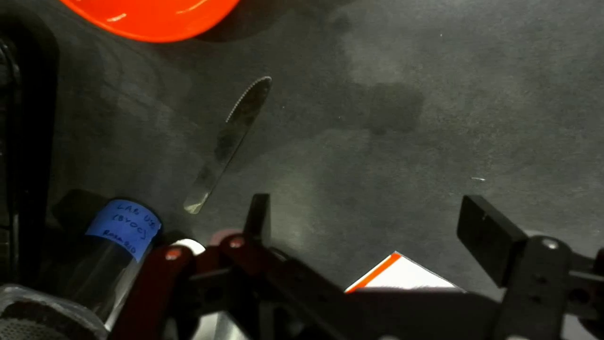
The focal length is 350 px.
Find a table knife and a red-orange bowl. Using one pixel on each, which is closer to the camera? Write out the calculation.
Table knife: at (227, 146), depth ≈ 28.5 cm
Red-orange bowl: at (155, 21), depth ≈ 19.6 cm
Depths: 19.6 < 28.5
Closer: red-orange bowl
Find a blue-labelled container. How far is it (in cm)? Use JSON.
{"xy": [125, 227], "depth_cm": 30.8}
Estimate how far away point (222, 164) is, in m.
0.30
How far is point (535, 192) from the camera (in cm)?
27.0
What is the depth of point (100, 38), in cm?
24.5
